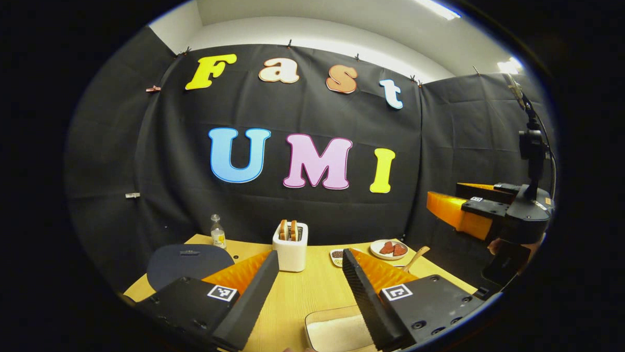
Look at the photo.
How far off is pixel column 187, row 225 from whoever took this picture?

715 millimeters or so.

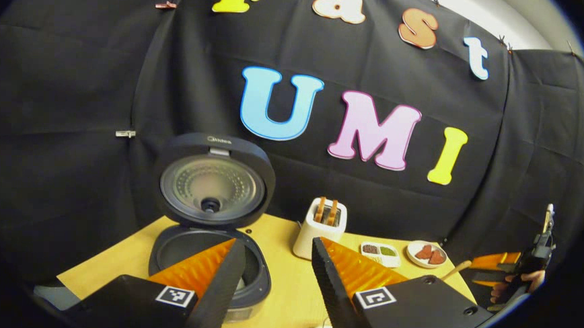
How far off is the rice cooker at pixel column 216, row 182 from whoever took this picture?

392 millimeters or so.

